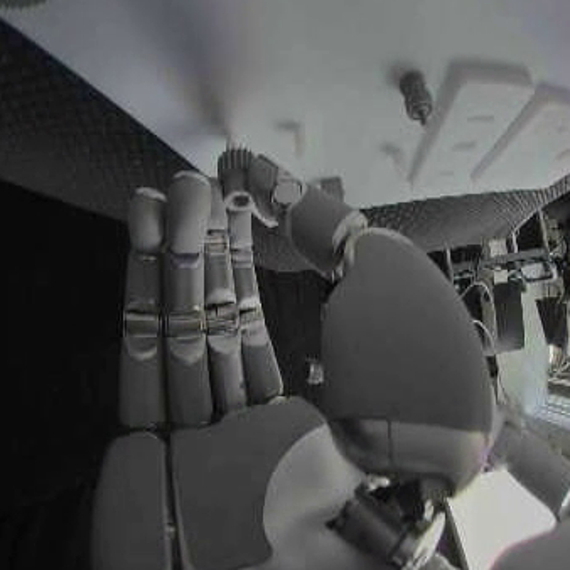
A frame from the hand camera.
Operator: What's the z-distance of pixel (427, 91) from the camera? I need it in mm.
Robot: approximately 79 millimetres
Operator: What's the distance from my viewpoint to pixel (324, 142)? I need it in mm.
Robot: approximately 134 millimetres
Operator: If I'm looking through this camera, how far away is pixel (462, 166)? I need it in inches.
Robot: approximately 5.9 inches
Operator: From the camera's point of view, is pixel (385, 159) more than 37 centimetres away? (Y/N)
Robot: N
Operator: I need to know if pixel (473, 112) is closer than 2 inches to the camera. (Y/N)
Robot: N
